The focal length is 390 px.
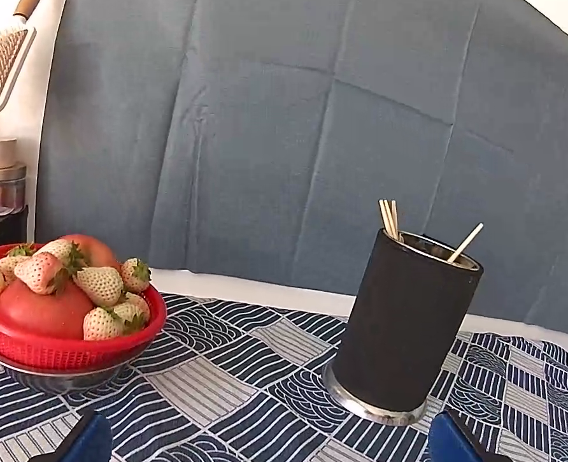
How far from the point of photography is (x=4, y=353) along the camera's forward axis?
0.700ft

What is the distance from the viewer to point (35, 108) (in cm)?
44.5

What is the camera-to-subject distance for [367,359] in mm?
333

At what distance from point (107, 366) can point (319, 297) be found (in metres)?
0.387

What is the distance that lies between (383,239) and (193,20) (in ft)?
1.219

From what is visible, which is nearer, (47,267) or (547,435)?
(47,267)

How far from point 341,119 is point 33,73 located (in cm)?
43.3

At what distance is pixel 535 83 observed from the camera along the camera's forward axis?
57.0cm

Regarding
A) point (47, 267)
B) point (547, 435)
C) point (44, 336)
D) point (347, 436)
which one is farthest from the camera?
point (547, 435)

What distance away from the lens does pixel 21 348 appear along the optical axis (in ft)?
0.681

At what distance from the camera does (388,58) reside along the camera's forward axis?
51.8 centimetres

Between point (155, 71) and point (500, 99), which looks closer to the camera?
point (155, 71)

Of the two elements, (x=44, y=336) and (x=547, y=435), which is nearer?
(x=44, y=336)

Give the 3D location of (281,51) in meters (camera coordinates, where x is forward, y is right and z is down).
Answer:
(0.489, -0.002, -0.243)

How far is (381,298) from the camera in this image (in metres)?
0.327

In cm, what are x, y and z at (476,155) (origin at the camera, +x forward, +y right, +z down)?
(58.3, 31.3, -13.5)

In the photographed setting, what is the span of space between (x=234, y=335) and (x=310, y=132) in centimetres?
28.6

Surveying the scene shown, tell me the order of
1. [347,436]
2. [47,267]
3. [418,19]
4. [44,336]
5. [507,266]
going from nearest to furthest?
1. [44,336]
2. [47,267]
3. [347,436]
4. [418,19]
5. [507,266]

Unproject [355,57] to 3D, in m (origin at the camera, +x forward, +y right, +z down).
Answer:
(0.510, 0.099, -0.247)

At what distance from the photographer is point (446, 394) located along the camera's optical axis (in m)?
0.400

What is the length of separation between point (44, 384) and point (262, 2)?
503 millimetres

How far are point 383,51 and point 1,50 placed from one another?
1.613 ft

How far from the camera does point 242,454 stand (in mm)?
251
